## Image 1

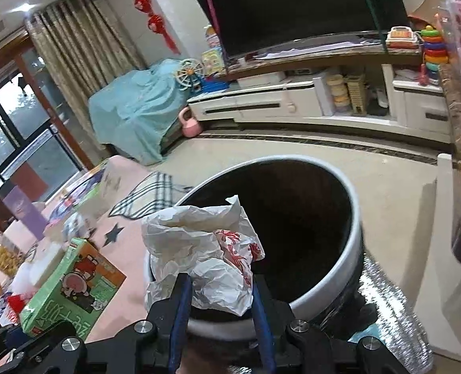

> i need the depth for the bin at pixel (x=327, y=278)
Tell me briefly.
Close to 5.1 inches.
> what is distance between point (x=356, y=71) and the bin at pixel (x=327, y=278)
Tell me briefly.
Straight line: 49.3 inches.
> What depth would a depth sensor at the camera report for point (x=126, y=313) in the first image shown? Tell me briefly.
8.2 inches.
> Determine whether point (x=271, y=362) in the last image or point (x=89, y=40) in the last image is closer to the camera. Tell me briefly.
Closer: point (x=271, y=362) in the last image
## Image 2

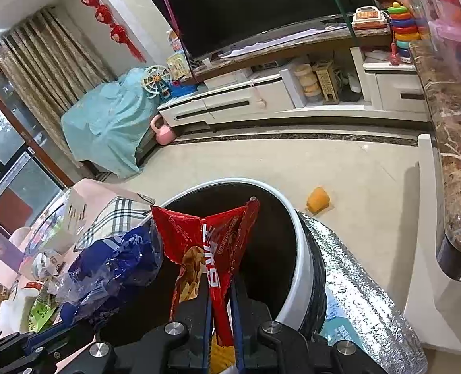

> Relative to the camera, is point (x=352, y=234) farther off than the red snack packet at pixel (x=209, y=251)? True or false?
True
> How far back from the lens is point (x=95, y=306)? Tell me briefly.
5.1 inches or so.
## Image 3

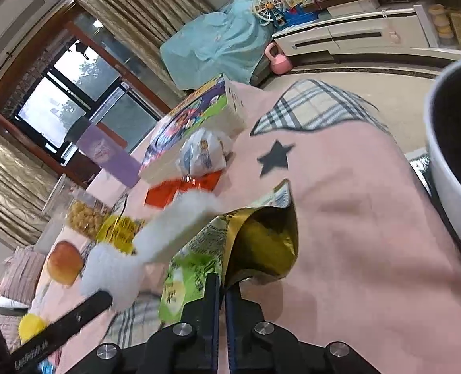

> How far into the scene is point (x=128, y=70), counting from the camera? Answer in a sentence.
The depth is 90.5 inches.
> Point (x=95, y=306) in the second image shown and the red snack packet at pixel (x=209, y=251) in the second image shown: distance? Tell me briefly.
Around 3.7 inches.
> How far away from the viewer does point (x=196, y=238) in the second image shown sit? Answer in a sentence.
The depth is 5.1 inches.
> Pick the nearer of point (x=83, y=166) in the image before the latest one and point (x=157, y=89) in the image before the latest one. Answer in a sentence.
Point (x=157, y=89) in the image before the latest one is closest.
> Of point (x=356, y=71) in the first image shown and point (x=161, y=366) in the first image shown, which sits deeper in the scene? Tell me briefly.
Farther: point (x=356, y=71) in the first image shown
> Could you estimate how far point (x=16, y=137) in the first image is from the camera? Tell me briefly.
Roughly 107.7 inches.
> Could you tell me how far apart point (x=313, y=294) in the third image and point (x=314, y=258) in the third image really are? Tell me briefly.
About 0.9 inches apart.
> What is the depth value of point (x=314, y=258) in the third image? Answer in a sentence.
Point (x=314, y=258) in the third image sits about 5.6 inches away.
